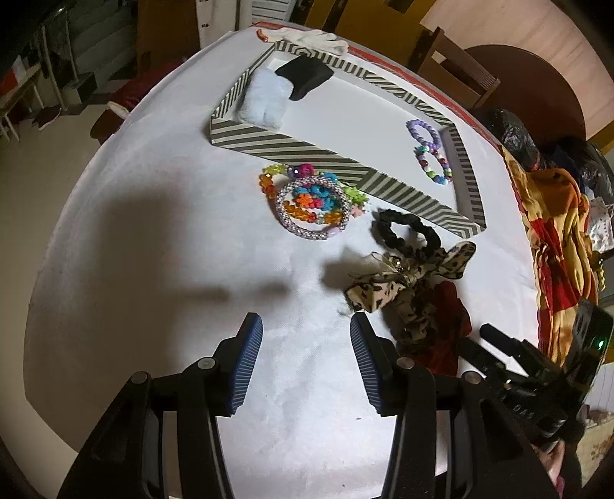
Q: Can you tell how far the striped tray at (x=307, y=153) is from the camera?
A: 19.0 cm
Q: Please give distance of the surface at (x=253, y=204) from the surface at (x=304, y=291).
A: 8.3 cm
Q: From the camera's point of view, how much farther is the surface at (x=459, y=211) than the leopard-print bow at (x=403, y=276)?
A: 8.4 cm
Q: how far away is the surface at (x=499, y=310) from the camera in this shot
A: 26.3 cm
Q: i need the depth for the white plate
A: I can't spot any white plate.
